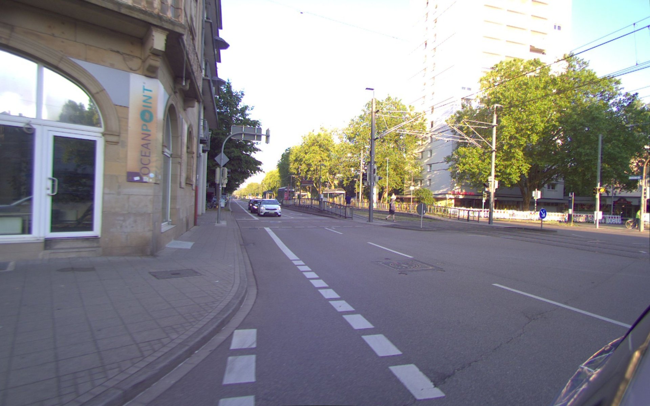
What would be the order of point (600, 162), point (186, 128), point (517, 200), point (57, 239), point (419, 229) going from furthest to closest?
point (517, 200), point (600, 162), point (419, 229), point (186, 128), point (57, 239)

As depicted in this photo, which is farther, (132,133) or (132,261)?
(132,133)

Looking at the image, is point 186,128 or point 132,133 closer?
point 132,133

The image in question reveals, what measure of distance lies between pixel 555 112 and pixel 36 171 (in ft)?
152

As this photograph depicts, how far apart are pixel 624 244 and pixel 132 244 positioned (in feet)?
51.8

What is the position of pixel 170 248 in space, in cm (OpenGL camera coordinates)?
(-385, -121, -859)

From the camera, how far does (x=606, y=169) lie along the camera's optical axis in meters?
39.4

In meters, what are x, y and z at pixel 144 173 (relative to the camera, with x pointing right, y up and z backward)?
(-3.82, 0.54, -7.29)

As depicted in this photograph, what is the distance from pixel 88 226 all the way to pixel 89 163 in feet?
4.10

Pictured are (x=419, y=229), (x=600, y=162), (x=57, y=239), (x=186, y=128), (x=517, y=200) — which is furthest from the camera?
(x=517, y=200)

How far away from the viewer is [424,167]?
67722 mm

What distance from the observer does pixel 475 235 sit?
15.0 meters

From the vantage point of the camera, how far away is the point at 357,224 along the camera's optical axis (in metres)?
19.2

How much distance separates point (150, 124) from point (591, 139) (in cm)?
4923

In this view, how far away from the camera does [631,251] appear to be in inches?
406

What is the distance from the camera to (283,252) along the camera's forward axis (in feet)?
31.9

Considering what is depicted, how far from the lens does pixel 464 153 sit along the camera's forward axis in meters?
51.8

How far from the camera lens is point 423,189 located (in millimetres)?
56977

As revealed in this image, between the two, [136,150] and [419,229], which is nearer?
[136,150]

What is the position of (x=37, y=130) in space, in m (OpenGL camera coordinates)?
(-5.33, 1.24, -6.32)

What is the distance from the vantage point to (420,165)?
65.6 meters

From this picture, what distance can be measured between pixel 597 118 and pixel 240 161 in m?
38.7

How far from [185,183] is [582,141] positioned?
43.6 metres
